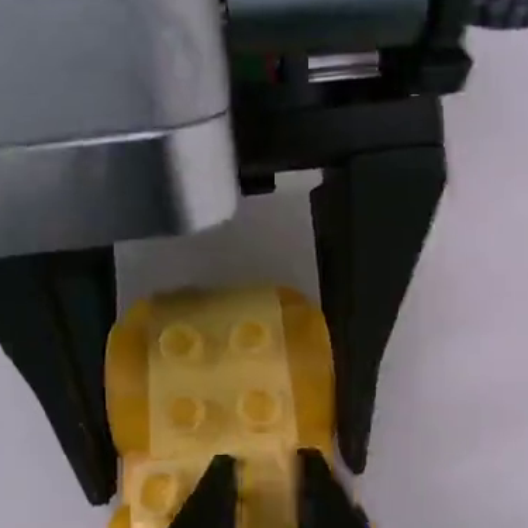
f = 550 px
In this picture, the yellow studded block located at (217,372) is left of the gripper or right?
Left

What vertical correction in the tool frame aligns the tool tip with the yellow studded block located at (217,372) (m)?
0.007 metres up

How far forward must the end effector still travel before its fingertips draw level with the yellow studded block located at (217,372) (m)?
Roughly 0.023 metres

